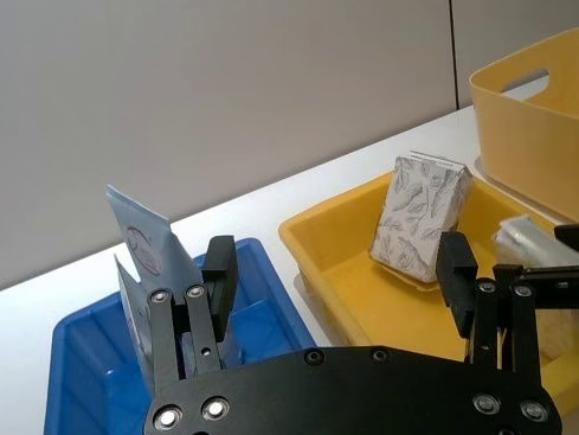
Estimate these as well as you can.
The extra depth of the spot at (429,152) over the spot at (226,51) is 9.0 cm.
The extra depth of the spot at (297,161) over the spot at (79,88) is 14.6 cm.
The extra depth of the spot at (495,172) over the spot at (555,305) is 22.7 cm.
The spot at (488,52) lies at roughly 63.1 cm from the camera.
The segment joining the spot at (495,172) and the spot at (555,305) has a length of 25.5 cm.
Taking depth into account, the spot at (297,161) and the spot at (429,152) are 17.2 cm apart.
